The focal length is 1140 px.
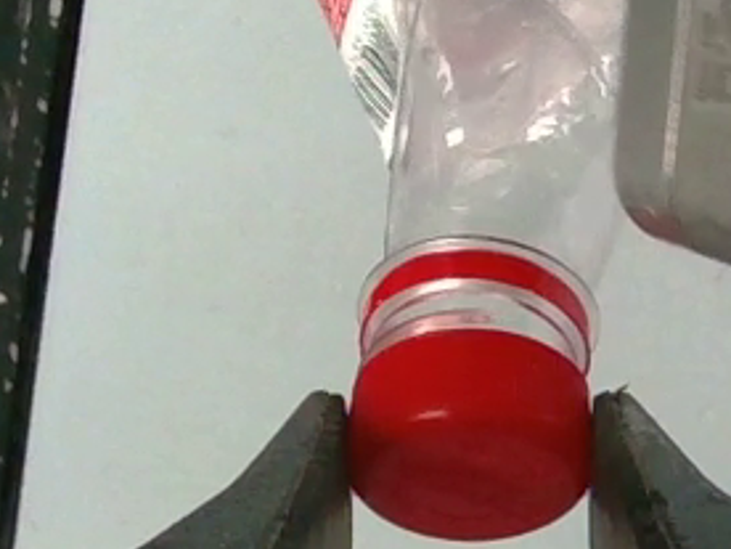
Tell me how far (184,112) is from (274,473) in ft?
0.95

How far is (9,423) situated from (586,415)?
28.3 centimetres

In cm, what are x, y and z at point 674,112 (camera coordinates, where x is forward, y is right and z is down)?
(8.1, 2.2, -1.2)

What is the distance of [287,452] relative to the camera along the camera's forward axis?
120 millimetres

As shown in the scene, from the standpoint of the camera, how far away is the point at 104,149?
38.4cm

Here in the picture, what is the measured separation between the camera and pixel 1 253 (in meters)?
0.38

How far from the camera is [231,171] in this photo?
1.288 ft

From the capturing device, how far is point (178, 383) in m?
0.39

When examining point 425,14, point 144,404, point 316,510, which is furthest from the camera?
point 144,404

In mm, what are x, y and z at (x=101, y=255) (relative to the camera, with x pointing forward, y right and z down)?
(386, -86, -6)

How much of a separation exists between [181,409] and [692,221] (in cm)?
32.9

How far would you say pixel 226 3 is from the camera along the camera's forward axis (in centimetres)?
38.9

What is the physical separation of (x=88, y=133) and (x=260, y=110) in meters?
0.06

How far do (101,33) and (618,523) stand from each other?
31.3 cm

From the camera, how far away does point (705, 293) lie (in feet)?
1.41

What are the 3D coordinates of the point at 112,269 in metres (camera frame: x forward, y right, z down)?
(0.387, -0.082, -0.002)

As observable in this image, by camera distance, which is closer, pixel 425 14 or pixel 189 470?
pixel 425 14

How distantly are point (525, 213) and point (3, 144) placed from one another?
0.837ft

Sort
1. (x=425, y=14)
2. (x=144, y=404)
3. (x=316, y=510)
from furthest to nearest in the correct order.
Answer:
1. (x=144, y=404)
2. (x=425, y=14)
3. (x=316, y=510)

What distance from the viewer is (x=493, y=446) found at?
133mm

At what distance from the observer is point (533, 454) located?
0.13 meters

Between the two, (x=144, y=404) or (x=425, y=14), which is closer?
(x=425, y=14)
